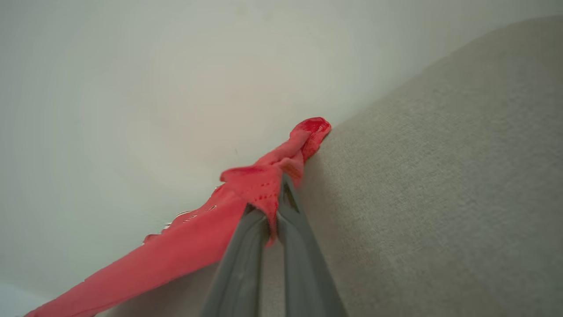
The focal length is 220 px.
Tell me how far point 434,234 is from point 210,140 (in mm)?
443

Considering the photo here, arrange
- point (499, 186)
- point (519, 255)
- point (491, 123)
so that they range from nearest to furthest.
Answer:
1. point (519, 255)
2. point (499, 186)
3. point (491, 123)

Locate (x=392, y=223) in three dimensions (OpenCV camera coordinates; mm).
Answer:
(85, 50, 162)

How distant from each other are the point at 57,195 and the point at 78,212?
0.07 metres

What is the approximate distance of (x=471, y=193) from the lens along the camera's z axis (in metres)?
0.14

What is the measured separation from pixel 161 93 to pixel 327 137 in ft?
1.11

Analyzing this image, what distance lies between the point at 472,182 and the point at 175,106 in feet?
1.55

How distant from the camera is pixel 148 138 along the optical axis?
476 millimetres

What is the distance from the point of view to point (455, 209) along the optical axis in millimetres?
144

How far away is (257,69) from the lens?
0.41 meters

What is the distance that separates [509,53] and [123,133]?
2.120ft

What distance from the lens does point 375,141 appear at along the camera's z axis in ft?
0.79

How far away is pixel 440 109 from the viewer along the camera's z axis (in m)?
0.22

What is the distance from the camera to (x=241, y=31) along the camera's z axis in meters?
0.38

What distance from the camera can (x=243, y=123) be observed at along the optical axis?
471 mm

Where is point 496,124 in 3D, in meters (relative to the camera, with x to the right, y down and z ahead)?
(0.177, -0.026, 0.171)

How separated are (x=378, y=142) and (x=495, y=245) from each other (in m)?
0.14

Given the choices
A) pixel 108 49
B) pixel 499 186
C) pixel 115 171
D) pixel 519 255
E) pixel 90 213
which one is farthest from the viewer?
pixel 90 213

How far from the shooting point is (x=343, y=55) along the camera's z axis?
1.334 ft

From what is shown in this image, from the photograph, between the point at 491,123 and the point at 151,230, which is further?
the point at 151,230

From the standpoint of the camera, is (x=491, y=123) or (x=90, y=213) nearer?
(x=491, y=123)

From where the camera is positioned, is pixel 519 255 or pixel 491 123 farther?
pixel 491 123

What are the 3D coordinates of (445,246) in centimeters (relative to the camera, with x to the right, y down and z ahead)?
(10.4, 5.6, 13.3)
